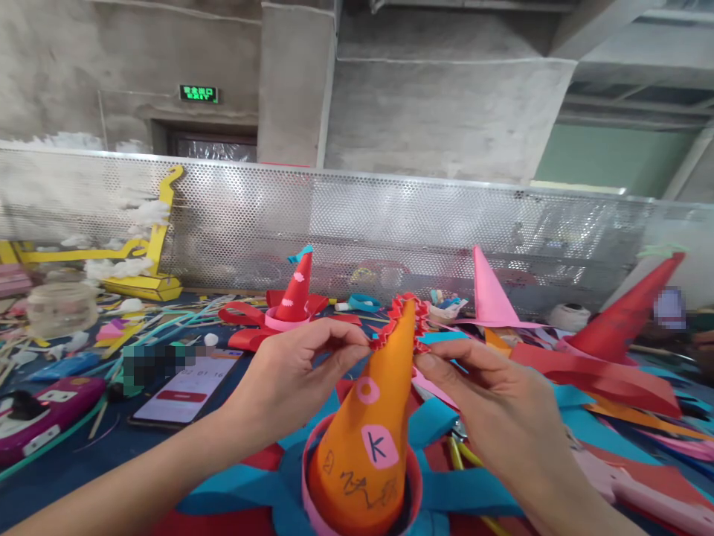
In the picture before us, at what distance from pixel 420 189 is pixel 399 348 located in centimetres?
59.6

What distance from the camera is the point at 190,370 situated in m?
0.346

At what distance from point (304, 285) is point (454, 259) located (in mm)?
465

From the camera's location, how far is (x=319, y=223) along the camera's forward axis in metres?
0.674

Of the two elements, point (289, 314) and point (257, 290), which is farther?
point (257, 290)

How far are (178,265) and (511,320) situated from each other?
3.454ft

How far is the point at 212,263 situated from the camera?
802 millimetres

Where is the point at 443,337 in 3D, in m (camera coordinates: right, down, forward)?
(0.201, 0.218, 0.578)

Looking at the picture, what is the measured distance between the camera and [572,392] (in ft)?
1.369

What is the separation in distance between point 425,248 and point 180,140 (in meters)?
2.572

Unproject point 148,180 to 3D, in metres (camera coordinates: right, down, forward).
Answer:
(-0.558, -0.312, 0.570)

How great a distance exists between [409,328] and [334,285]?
2.066 feet

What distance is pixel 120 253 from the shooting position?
24.05 inches

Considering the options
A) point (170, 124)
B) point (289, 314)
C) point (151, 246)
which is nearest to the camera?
point (289, 314)

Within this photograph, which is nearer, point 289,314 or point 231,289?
point 289,314

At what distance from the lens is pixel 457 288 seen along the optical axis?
78.3 centimetres

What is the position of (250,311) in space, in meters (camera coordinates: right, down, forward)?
(-0.253, 0.137, 0.532)

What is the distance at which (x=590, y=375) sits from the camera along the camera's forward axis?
0.452 metres

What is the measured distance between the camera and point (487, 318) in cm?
61.7

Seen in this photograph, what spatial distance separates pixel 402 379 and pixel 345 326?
0.226 ft

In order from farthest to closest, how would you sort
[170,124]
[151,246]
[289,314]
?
1. [170,124]
2. [151,246]
3. [289,314]

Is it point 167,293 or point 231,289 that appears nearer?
point 167,293

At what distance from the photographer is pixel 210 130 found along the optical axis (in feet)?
5.751
